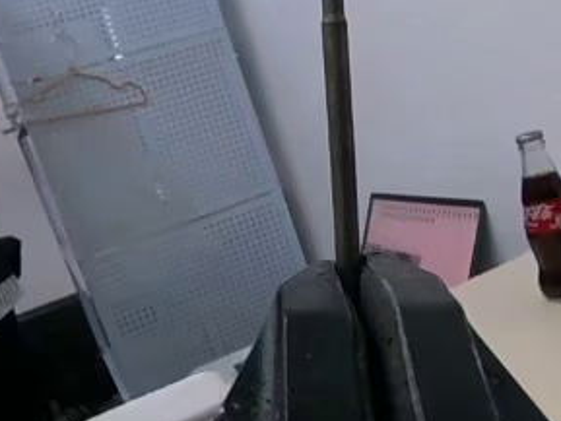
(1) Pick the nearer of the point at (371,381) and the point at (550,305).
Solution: the point at (371,381)
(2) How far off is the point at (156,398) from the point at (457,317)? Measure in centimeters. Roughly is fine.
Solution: 13 cm
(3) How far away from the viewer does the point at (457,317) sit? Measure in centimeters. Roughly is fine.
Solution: 8 cm
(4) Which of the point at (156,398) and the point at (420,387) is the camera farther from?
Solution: the point at (156,398)
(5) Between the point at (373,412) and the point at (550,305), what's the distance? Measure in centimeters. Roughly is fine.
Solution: 80 cm
